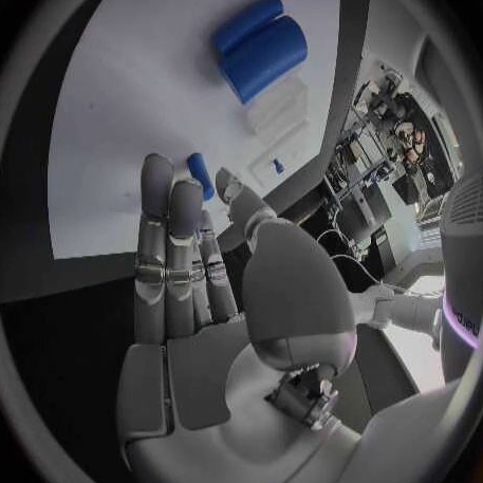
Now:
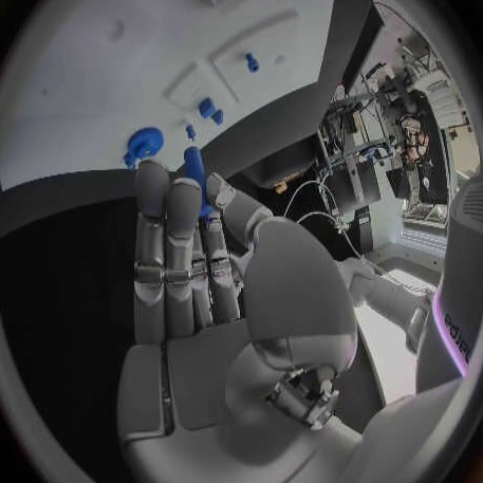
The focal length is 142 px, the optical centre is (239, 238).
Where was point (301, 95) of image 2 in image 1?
[309, 163]
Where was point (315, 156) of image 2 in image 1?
[323, 196]
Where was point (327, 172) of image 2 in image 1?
[337, 208]
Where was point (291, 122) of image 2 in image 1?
[302, 183]
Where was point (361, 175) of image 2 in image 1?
[369, 200]
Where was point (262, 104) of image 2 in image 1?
[280, 180]
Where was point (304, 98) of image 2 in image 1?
[311, 164]
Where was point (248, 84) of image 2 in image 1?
[272, 173]
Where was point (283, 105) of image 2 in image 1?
[296, 175]
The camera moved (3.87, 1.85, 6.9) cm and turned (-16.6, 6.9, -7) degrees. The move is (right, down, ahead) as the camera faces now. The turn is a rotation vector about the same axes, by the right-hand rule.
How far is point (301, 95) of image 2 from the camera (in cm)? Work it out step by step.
Match in image 1: (309, 163)
Lens distortion: too large to triangulate
Depth by eye ≈ 24.0 cm
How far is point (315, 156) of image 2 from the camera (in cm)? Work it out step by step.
Match in image 1: (323, 196)
Lens distortion: too large to triangulate
Depth by eye ≈ 120.3 cm
